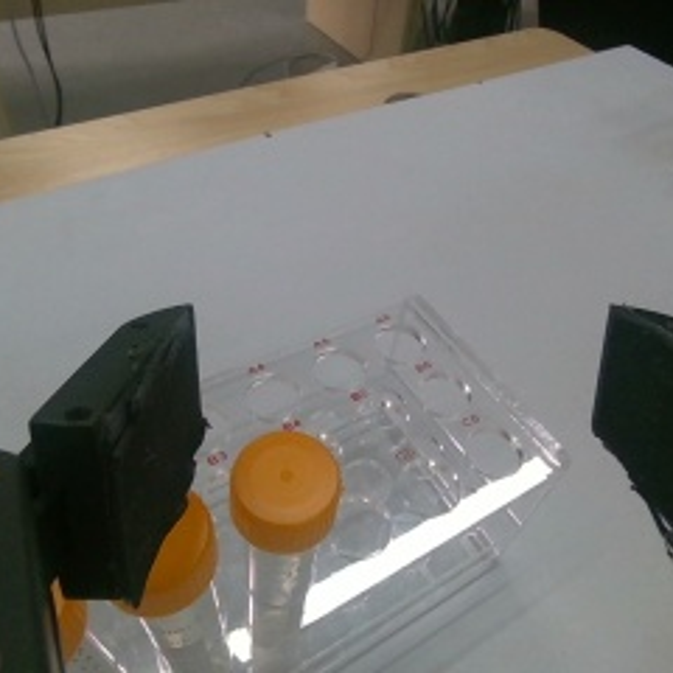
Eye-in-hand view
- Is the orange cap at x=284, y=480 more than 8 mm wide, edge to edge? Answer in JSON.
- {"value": true}
